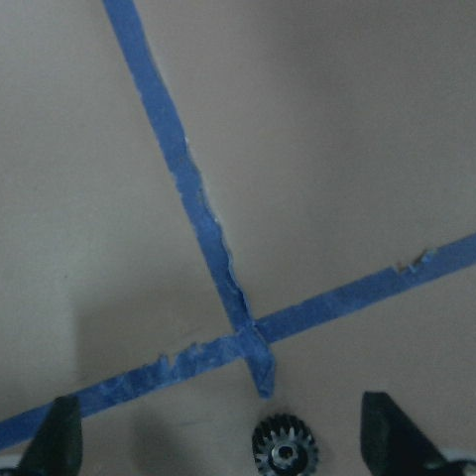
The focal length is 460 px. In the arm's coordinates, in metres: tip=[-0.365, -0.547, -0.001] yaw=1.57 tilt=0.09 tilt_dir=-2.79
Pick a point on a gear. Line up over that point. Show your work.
Gear: at (284, 445)
Spot straight below the gripper: (217, 397)
Offset right in the image: about 0.023 m
Offset up in the image: about -0.015 m
Image right, in the arm's axes = (cos(yaw), sin(yaw)) = (cos(1.57), sin(1.57)) = (0.001, 1.000)
Image up, in the arm's axes = (-sin(yaw), cos(yaw)) = (-1.000, 0.001)
Move = offset right * image right + offset up * image up = 0.023 * (0.001, 1.000) + (-0.015) * (-1.000, 0.001) = (0.015, 0.023) m
Target = tip + move = (-0.365, -0.547) + (0.015, 0.023) = (-0.350, -0.524) m
Distance to move = sqrt(0.015^2 + 0.023^2) = 0.027 m
Already lined up (within 0.02 m)? 0.027 >= 0.02, so no
